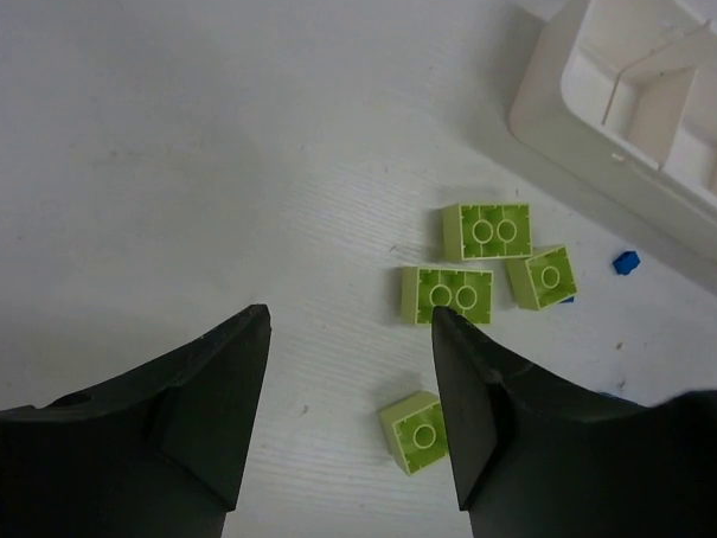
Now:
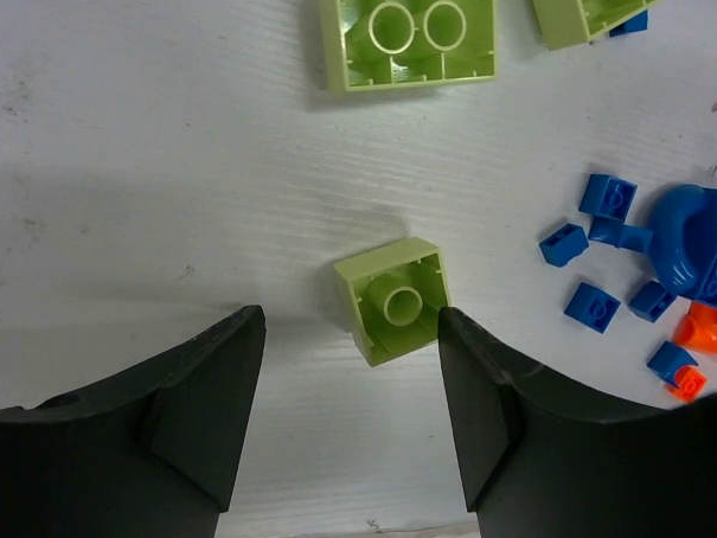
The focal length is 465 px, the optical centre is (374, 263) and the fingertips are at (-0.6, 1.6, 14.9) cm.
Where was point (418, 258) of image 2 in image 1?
[432, 405]
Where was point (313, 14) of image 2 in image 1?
[397, 278]
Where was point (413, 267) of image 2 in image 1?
[429, 412]
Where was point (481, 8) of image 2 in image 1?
[485, 291]
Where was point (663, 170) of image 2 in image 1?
[588, 381]
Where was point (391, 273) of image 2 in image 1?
[417, 415]
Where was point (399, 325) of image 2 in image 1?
[423, 448]
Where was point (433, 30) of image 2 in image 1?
[460, 299]
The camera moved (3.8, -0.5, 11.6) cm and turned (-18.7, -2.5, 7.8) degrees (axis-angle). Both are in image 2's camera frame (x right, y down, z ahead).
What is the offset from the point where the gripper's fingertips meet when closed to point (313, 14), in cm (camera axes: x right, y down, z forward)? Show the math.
Match in image 1: (397, 278)
Lens distortion: small
With the camera's turn undone = (397, 278) rotated by (18.7, 2.5, -7.8) degrees = (410, 117)
Parallax in y = 117 - 14 = 103 px
Pixels from centre = 117 - 263 = -146 px
Depth = (focal length · move down - pixels from centre · move ahead) / parallax = (465 · (-0.5) - (-146) · 11.6) / 103 = (-232.5 - (-1693.6)) / 103 = 1461.1 / 103 = 14.2 cm
Right of the camera = (x - centre x) · depth / focal length = (313 - 374) · 14.2 / 465 = -1.9 cm
Down from the camera = (y - centre y) · depth / focal length = (14 - 263) · 14.2 / 465 = -7.6 cm
Offset = (right, down, depth) - fingertips = (-1.9, -7.6, 14.2) - (-0.6, 1.6, 14.9) = (-1.3, -9.2, -0.7) cm
If I closed now, would that point be between the fingertips? no
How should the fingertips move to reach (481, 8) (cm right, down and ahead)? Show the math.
Match in image 1: (485, 291)
Lens distortion: small
With the camera's turn undone = (485, 291) rotated by (18.7, 2.5, -7.8) degrees = (504, 118)
Parallax in y = 118 - 8 = 110 px
Pixels from centre = 118 - 263 = -145 px
Depth = (focal length · move down - pixels from centre · move ahead) / parallax = (465 · (-0.5) - (-145) · 11.6) / 110 = (-232.5 - (-1682)) / 110 = 1449.5 / 110 = 13.2 cm
Right of the camera = (x - centre x) · depth / focal length = (481 - 374) · 13.2 / 465 = 3.0 cm
Down from the camera = (y - centre y) · depth / focal length = (8 - 263) · 13.2 / 465 = -7.2 cm
Offset = (right, down, depth) - fingertips = (3.0, -7.2, 13.2) - (-0.6, 1.6, 14.9) = (3.6, -8.8, -1.7) cm
If I closed now, would that point be between the fingertips? no
